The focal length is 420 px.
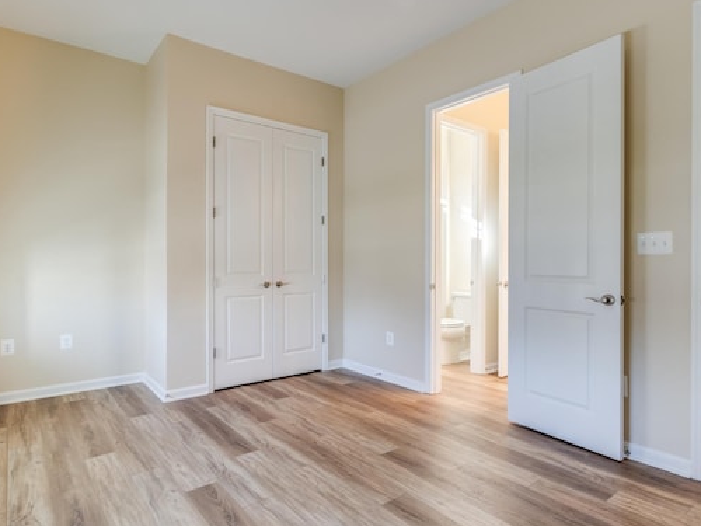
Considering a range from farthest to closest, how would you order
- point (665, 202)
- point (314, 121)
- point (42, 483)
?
point (314, 121)
point (665, 202)
point (42, 483)

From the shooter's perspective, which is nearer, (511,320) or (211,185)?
(511,320)

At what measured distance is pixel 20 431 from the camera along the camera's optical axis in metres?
2.48

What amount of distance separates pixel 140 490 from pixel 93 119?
295 centimetres

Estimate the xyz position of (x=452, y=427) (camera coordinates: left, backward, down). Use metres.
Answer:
(-0.65, -2.79, 1.07)

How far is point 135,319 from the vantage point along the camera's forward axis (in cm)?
356

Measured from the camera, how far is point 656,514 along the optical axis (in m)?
1.88

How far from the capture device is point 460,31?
3.24 metres

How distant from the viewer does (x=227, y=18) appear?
2991 millimetres

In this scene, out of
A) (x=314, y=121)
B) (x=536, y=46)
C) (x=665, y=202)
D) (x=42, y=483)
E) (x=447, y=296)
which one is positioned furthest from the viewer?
(x=447, y=296)

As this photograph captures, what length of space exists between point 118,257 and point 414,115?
2783mm

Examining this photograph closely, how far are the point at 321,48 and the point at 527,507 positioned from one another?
341 cm

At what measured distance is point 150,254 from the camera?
3485mm

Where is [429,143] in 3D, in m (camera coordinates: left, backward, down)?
(-0.62, -3.46, -0.95)

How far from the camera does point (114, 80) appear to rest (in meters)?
3.50

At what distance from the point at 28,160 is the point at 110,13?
1.27m

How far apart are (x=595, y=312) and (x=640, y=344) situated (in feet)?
0.87

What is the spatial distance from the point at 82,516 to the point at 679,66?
3.51 metres

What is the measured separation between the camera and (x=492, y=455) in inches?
94.5

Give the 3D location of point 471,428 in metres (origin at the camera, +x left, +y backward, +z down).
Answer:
(-0.77, -2.78, 1.07)

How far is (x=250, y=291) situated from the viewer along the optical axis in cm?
361

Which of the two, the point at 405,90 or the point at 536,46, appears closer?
the point at 536,46

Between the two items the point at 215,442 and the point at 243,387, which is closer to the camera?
the point at 215,442
